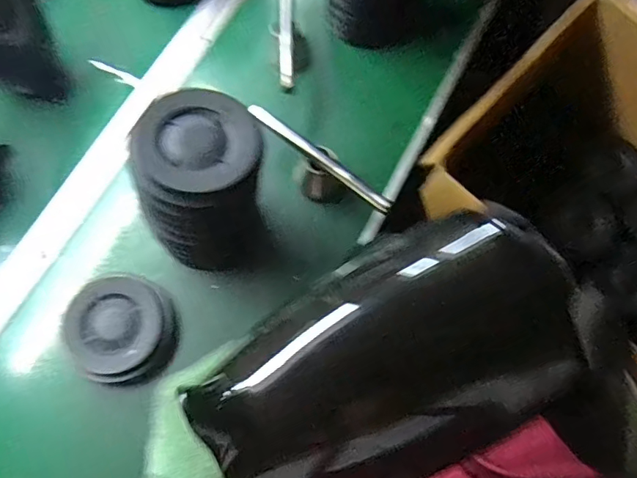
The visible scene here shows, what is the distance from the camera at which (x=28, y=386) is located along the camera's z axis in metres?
0.591

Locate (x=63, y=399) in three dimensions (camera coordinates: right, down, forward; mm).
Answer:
(-297, 187, 591)

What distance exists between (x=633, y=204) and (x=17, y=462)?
36.98 inches

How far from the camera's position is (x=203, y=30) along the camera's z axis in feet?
2.408

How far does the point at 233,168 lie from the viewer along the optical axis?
17.88 inches

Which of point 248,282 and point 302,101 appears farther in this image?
point 302,101

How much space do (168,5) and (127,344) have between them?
0.513m

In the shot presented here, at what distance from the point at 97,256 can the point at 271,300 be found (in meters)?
0.229

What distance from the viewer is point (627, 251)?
84.6 cm

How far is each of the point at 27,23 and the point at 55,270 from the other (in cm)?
30.4

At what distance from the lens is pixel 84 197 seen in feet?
2.137

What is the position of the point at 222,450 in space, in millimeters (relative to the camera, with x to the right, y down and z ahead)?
(-44, 97, 233)

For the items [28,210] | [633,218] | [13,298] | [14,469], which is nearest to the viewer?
[14,469]

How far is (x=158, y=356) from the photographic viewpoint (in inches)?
23.07

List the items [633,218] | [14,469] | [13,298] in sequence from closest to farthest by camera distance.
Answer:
1. [14,469]
2. [13,298]
3. [633,218]

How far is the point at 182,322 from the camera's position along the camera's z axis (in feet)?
1.971

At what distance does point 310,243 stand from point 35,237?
1.125ft

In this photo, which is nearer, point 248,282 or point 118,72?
point 248,282

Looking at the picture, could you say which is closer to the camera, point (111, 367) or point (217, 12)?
point (111, 367)

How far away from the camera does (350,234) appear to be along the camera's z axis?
651mm

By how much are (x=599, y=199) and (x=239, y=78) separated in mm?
628

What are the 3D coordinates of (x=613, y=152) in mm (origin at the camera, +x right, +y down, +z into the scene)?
(488, -144, 839)

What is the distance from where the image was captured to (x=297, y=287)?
24.46 inches
